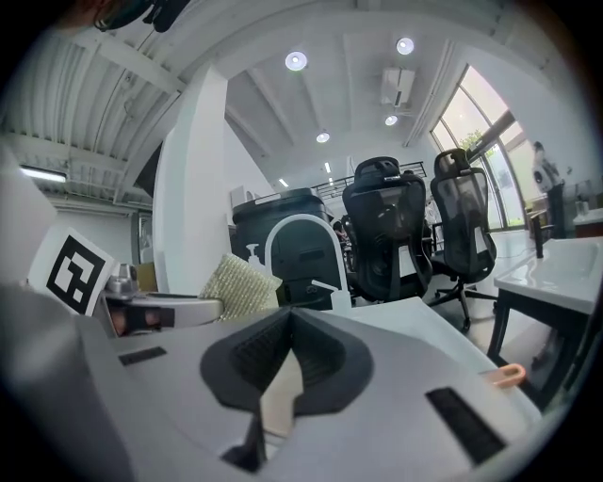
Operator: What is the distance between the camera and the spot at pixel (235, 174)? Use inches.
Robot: 84.1 in, roughly.
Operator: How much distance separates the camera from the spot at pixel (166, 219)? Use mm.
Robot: Approximately 492 mm.
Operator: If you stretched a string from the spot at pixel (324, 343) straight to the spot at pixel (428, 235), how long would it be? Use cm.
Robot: About 130.1 cm apart.
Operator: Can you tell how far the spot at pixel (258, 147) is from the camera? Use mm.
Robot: It's roughly 4918 mm from the lens.
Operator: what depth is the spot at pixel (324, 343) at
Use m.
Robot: The depth is 0.070 m.
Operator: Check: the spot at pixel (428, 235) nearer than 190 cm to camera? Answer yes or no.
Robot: Yes.
